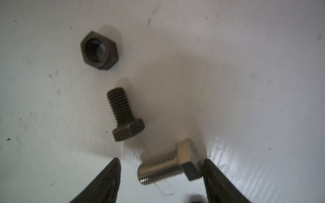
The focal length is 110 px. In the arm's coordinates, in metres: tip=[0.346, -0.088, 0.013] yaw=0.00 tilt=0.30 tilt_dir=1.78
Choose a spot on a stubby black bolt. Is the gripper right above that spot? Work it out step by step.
Stubby black bolt: at (124, 114)
Spot straight below the gripper: (161, 166)
Gap right in the image ≈ -0.026 m
Gap up in the image ≈ 0.044 m
Image right, in the arm's axes = (cos(yaw), sin(yaw)) = (cos(0.00), sin(0.00)) = (1.000, 0.000)
Image up, in the arm's axes = (-sin(yaw), cos(yaw)) = (0.000, 1.000)
Move = gap right × image right + gap up × image up = -0.026 × (1.000, 0.000) + 0.044 × (0.000, 1.000) = (-0.026, 0.044) m
Target = tip + move = (0.346, -0.088) + (-0.026, 0.044) = (0.320, -0.044) m
Distance to move = √((-0.026)² + 0.044²) = 0.051 m
Lined up (within 0.02 m)? 0.051 ≥ 0.02, so no
